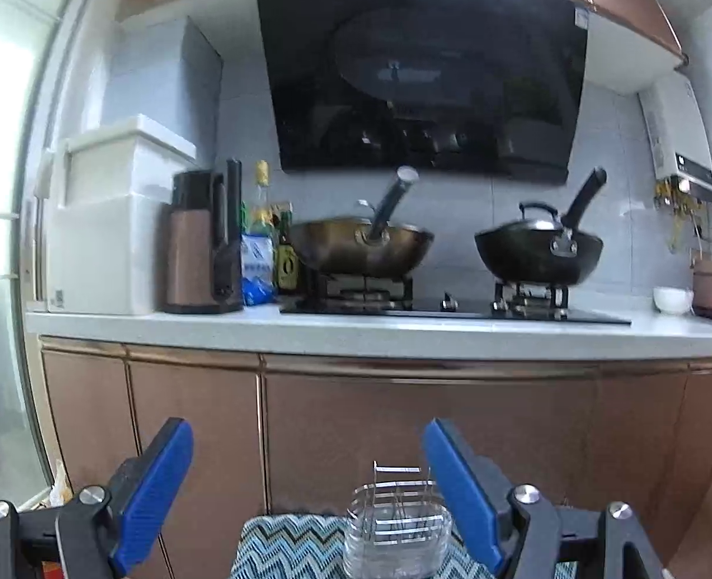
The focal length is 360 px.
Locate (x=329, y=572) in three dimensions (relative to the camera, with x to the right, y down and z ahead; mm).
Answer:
(-25, 399, 399)

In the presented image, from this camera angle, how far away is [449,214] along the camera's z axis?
3.538 ft

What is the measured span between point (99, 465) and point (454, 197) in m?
1.190

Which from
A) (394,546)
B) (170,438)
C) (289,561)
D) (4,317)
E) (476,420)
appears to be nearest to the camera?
(170,438)

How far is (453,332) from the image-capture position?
1.666ft

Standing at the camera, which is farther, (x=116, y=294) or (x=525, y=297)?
(x=525, y=297)

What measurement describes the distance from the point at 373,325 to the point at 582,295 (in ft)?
3.089

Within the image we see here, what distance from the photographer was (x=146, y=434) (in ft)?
1.793

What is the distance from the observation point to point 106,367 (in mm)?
540

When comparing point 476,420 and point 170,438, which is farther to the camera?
point 476,420

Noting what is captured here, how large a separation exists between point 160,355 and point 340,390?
0.306 m

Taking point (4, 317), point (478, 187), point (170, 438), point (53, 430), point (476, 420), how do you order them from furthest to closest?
point (478, 187) → point (4, 317) → point (53, 430) → point (476, 420) → point (170, 438)

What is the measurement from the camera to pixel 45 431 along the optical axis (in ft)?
2.156

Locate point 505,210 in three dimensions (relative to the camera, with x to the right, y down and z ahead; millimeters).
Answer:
(479, -256, 1069)

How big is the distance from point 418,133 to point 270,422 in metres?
0.859

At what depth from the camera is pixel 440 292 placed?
109.3 cm

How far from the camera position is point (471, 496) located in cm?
7.9

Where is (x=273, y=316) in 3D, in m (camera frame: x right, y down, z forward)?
(-0.135, 0.043, 0.584)

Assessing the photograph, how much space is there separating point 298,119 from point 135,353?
0.743 m

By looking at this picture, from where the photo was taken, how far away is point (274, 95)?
876 millimetres

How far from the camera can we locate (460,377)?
516mm

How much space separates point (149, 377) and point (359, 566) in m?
0.459

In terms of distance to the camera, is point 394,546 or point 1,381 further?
point 1,381
